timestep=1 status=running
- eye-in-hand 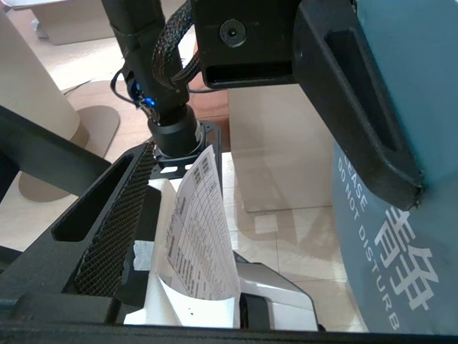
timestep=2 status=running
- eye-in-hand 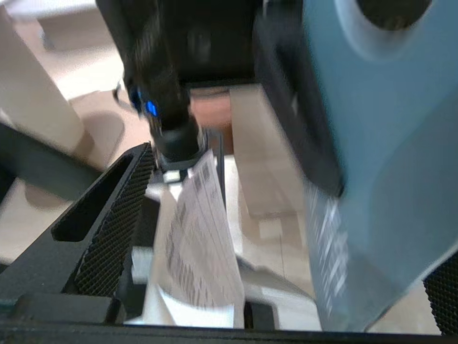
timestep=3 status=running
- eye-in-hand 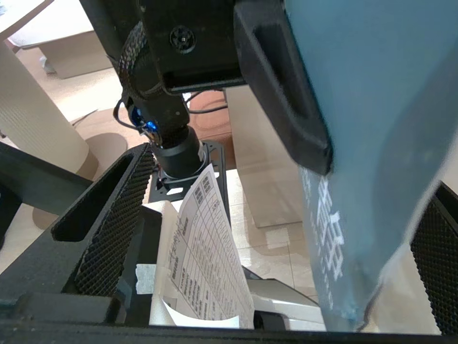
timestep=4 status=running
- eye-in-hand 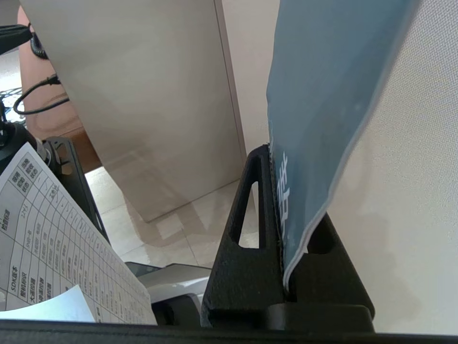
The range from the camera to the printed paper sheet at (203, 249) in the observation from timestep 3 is 0.317 metres.
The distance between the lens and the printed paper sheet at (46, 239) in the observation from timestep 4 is 0.269 metres.
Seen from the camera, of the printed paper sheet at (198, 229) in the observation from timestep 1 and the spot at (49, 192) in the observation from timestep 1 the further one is the spot at (49, 192) in the observation from timestep 1.
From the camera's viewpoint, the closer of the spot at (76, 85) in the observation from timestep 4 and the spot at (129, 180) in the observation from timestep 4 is the spot at (76, 85) in the observation from timestep 4.
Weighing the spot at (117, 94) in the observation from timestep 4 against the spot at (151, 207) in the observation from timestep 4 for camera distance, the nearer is the spot at (117, 94) in the observation from timestep 4.
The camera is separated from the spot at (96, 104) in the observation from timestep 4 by 0.733 metres.
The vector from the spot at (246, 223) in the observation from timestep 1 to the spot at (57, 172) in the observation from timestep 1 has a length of 0.960 metres.
